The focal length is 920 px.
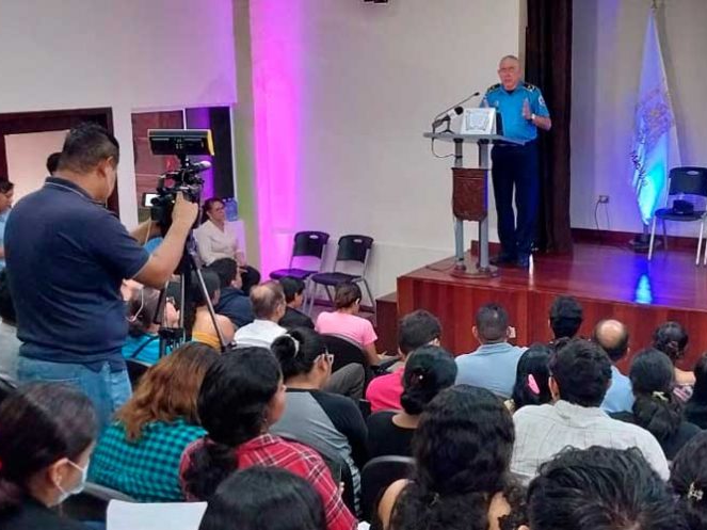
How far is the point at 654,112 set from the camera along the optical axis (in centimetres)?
724

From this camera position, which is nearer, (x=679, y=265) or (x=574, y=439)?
(x=574, y=439)

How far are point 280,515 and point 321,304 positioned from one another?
693cm

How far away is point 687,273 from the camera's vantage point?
6556mm

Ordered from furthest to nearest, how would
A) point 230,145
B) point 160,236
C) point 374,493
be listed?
point 230,145
point 160,236
point 374,493

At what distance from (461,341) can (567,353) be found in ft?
12.1

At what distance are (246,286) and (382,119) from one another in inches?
79.7

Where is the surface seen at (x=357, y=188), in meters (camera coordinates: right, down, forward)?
(0.04, -0.68, 8.11)

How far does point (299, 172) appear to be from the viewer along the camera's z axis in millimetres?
8408

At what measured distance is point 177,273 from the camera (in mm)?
3543

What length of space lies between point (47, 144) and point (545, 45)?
381 centimetres

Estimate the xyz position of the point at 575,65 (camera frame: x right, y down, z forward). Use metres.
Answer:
(1.85, -1.67, 7.66)

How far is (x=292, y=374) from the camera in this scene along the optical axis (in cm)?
311

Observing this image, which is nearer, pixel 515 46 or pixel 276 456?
pixel 276 456

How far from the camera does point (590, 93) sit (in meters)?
7.64

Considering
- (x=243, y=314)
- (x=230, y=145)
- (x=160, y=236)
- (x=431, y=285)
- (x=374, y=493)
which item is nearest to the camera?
(x=374, y=493)

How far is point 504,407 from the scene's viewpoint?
199cm

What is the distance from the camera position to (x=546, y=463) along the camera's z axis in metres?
1.49

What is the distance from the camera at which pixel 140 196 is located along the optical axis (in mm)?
7411

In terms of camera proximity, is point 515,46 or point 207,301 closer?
point 207,301

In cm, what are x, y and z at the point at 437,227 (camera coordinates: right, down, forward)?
(71, -31, 771)

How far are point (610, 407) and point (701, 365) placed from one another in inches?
14.5

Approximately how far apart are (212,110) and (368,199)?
5.28 ft
